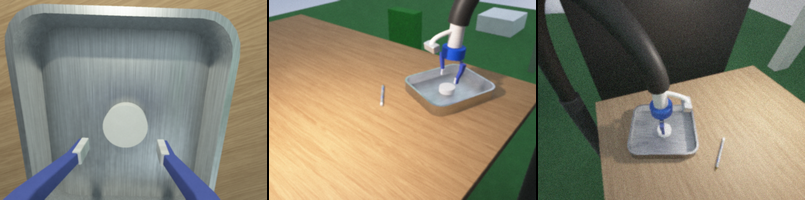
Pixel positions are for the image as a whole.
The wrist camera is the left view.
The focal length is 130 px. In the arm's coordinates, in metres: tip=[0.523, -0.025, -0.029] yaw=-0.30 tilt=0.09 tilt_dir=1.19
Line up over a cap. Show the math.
Cap: pixel (125, 125)
Where the gripper would land: (125, 130)
Offset right in the picture ≈ 0.001 m
Offset up in the picture ≈ 0.008 m
Picture right, in the arm's axes = (cos(yaw), sin(yaw)) = (cos(-0.30), sin(-0.30)) = (0.955, -0.296)
Picture up, in the arm's axes = (-sin(yaw), cos(yaw)) = (0.296, 0.955)
Move = offset right * picture right + offset up * picture up = 0.001 * (0.955, -0.296) + 0.008 * (0.296, 0.955) = (0.003, 0.007) m
Goal = tip + move = (0.523, -0.025) + (0.003, 0.007) = (0.526, -0.018) m
Distance to move = sqrt(0.003^2 + 0.007^2) = 0.008 m
Lined up already (within 0.02 m)? 0.008 < 0.02, so yes
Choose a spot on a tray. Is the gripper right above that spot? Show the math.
Tray: pixel (112, 69)
Where the gripper would land: (125, 130)
Offset right in the picture ≈ -0.019 m
Offset up in the picture ≈ 0.077 m
Picture right, in the arm's axes = (cos(yaw), sin(yaw)) = (cos(-0.30), sin(-0.30)) = (0.955, -0.296)
Picture up, in the arm's axes = (-sin(yaw), cos(yaw)) = (0.296, 0.955)
Move = offset right * picture right + offset up * picture up = -0.019 * (0.955, -0.296) + 0.077 * (0.296, 0.955) = (0.005, 0.079) m
Goal = tip + move = (0.523, -0.025) + (0.005, 0.079) = (0.528, 0.054) m
Distance to move = sqrt(0.005^2 + 0.079^2) = 0.079 m
Lined up (within 0.02 m)? 0.079 >= 0.02, so no
